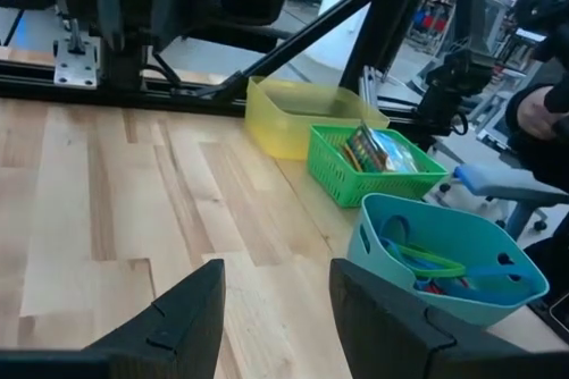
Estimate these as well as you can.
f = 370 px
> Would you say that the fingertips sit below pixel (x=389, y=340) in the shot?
No.
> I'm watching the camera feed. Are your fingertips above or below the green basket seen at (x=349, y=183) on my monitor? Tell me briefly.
In the picture, the fingertips are below the green basket seen at (x=349, y=183).
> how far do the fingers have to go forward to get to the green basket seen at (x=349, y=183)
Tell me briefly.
Roughly 11.5 inches.
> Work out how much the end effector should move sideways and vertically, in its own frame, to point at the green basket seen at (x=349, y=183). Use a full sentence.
It's 4.0 inches right and 2.3 inches down in the gripper's frame.
